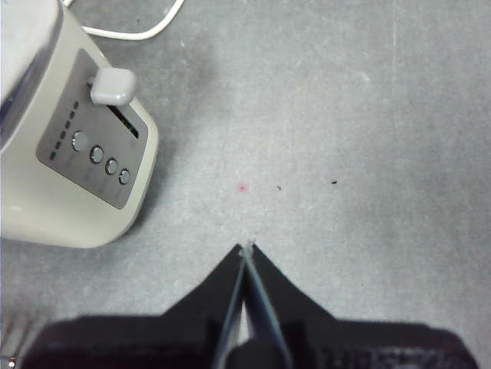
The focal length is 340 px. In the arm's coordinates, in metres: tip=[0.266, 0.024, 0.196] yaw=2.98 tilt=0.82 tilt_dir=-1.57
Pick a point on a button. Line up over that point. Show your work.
Button: at (80, 141)
Where the gripper would land: (284, 303)
Gap right in the image ≈ -0.126 m
Gap up in the image ≈ 0.091 m
Image right, in the arm's axes = (cos(yaw), sin(yaw)) = (cos(2.98), sin(2.98)) = (-0.987, 0.161)
Image up, in the arm's axes = (-sin(yaw), cos(yaw)) = (-0.161, -0.987)
Move = gap right × image right + gap up × image up = -0.126 × (-0.987, 0.161) + 0.091 × (-0.161, -0.987) = (0.110, -0.110) m
New position = tip + move = (0.266, 0.024) + (0.110, -0.110) = (0.376, -0.086) m
Distance to move = √(0.110² + (-0.110)²) = 0.156 m
Lined up already (within 0.02 m)? 0.156 ≥ 0.02, so no
